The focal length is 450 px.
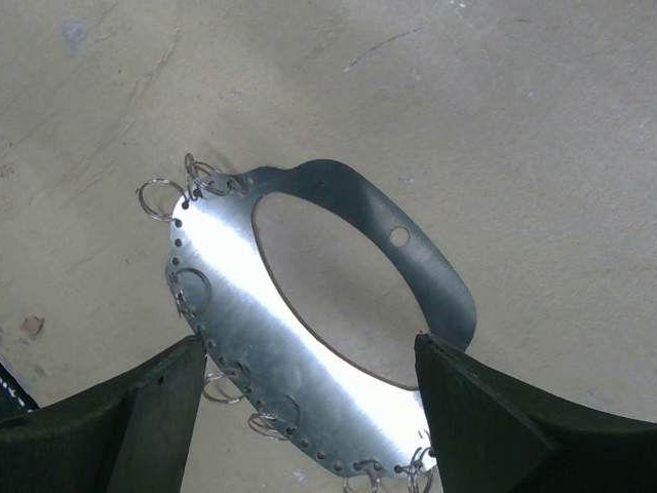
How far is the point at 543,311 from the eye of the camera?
189 millimetres

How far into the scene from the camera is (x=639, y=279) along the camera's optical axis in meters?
0.180

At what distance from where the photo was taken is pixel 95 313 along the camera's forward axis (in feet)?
0.790

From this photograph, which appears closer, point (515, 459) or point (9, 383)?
point (515, 459)

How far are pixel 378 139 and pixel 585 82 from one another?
0.084 meters

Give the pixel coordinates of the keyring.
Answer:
(194, 292)

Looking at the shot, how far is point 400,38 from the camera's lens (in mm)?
192

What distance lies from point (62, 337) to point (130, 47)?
0.163m

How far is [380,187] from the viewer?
200 millimetres

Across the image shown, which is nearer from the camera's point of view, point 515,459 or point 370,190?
point 515,459

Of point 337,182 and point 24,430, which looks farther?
point 337,182

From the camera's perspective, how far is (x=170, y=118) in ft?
0.721

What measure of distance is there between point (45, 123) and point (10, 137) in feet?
0.084

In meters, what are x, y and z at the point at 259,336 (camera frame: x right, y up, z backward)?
(-0.034, -0.044, -0.219)

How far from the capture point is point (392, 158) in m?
0.197

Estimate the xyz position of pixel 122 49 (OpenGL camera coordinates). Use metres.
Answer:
(-0.104, 0.099, -0.222)

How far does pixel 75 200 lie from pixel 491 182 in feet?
0.692

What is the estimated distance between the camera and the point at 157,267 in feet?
0.752
